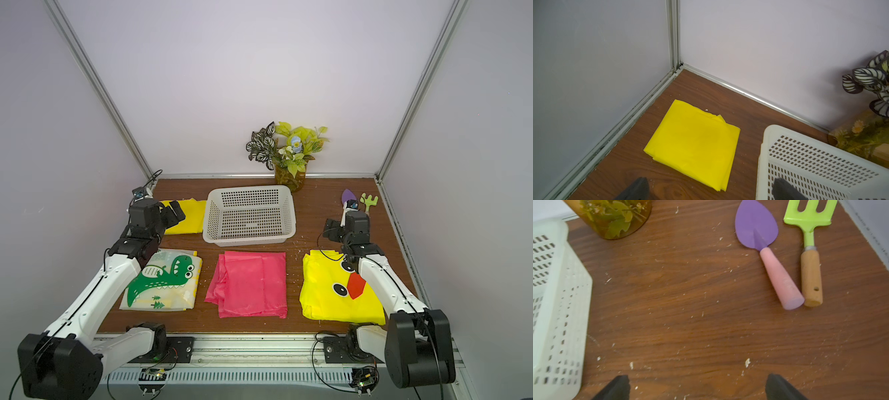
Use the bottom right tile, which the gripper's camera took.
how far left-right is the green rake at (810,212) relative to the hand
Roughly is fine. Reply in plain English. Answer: It comes to 197 mm right.
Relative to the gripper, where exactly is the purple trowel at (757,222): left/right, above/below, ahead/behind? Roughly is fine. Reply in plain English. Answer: Approximately 120 mm right, 62 mm up and 258 mm forward.
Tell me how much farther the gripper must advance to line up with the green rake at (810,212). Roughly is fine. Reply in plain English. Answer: Around 237 mm to go.
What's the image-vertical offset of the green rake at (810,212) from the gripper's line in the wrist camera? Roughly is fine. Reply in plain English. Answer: Offset is 78 mm up.
